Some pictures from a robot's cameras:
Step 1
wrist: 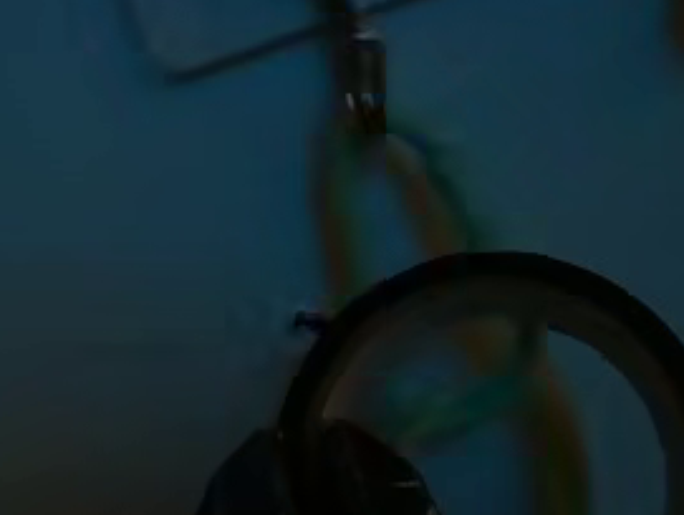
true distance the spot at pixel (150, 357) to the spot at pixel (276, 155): 0.030 m
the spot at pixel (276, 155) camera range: 0.129 m
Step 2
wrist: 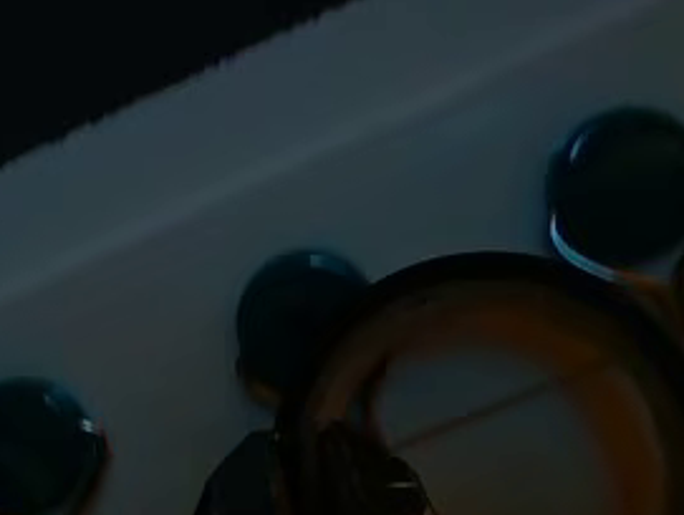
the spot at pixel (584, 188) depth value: 0.132 m
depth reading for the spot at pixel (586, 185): 0.132 m
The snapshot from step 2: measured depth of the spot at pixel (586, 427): 0.122 m
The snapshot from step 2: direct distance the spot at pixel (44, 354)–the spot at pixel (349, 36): 0.057 m
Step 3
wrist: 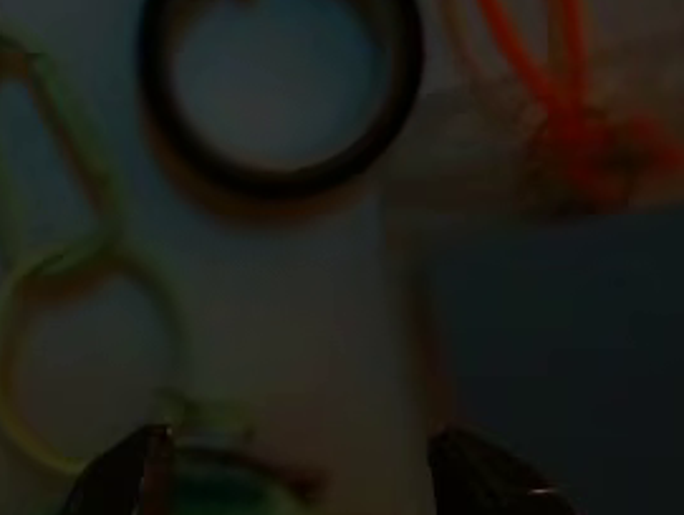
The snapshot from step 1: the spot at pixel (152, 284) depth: 0.127 m
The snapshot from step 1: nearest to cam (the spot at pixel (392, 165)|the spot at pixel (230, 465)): The spot at pixel (230, 465)
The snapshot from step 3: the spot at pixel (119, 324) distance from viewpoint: 0.166 m
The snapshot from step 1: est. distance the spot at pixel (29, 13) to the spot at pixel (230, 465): 0.065 m
